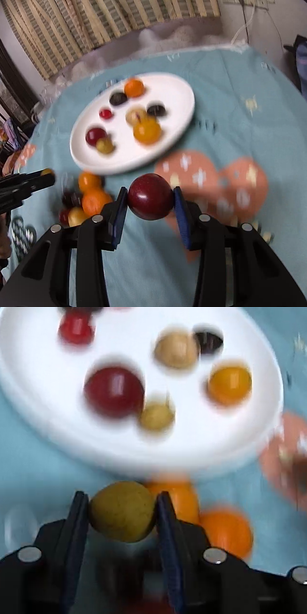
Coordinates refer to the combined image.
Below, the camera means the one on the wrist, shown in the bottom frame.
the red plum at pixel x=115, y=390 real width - 4 centimeters
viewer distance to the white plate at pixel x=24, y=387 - 19 centimeters
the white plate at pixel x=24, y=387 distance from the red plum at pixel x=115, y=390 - 6 centimeters
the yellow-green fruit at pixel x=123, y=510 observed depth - 11 centimeters
